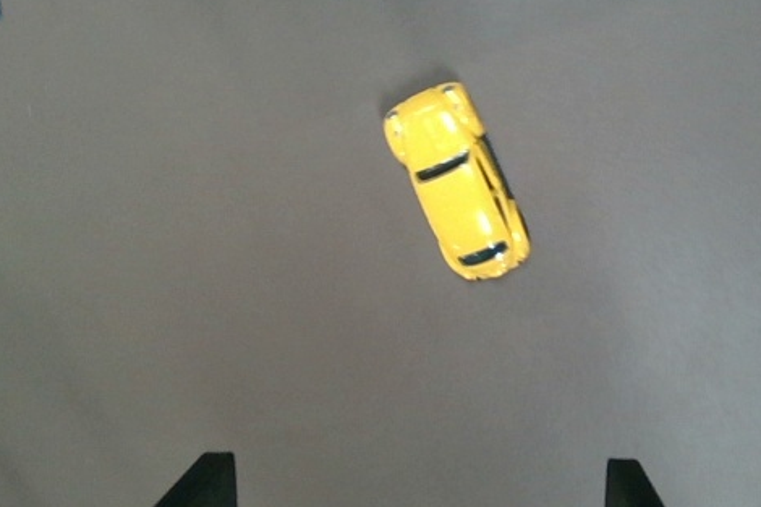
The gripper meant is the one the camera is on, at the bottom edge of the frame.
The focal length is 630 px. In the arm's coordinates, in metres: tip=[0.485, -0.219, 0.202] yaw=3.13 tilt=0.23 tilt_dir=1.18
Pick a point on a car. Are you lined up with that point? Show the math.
Car: at (457, 180)
Where the gripper would land: (470, 272)
Error right in the picture ~ -0.006 m
Error up in the picture ~ 0.050 m
Picture right, in the arm's axes = (cos(yaw), sin(yaw)) = (cos(3.13), sin(3.13)) = (-1.000, 0.012)
Picture up, in the arm's axes = (-sin(yaw), cos(yaw)) = (-0.012, -1.000)
Move = error right * picture right + error up * picture up = -0.006 * (-1.000, 0.012) + 0.050 * (-0.012, -1.000) = (0.005, -0.050) m
Target = tip + move = (0.485, -0.219) + (0.005, -0.050) = (0.490, -0.269) m
Distance to move = sqrt(0.005**2 + (-0.050)**2) = 0.050 m
Lined up (within 0.02 m)? 0.050 >= 0.02, so no
